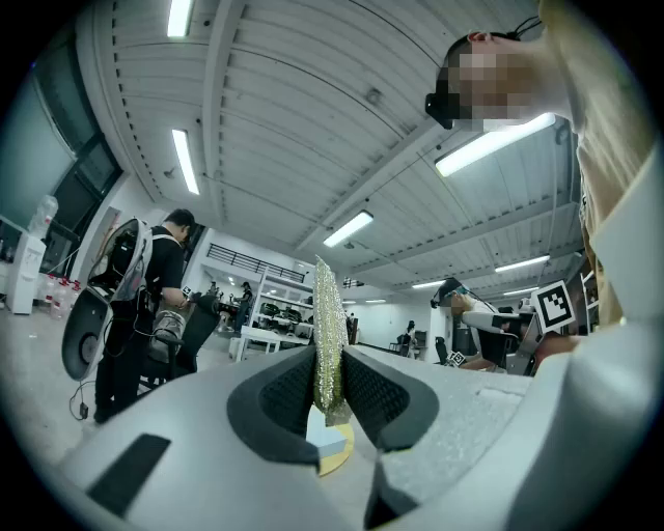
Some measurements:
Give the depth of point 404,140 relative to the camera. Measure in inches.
approx. 51.0 inches

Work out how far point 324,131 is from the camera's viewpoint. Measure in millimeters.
approx. 1392 millimeters

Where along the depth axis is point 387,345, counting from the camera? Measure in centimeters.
approx. 603.7 centimeters

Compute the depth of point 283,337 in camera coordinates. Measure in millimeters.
approx. 3373 millimeters

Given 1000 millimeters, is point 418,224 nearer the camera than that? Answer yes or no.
no

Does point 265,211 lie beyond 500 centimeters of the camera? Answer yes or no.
no

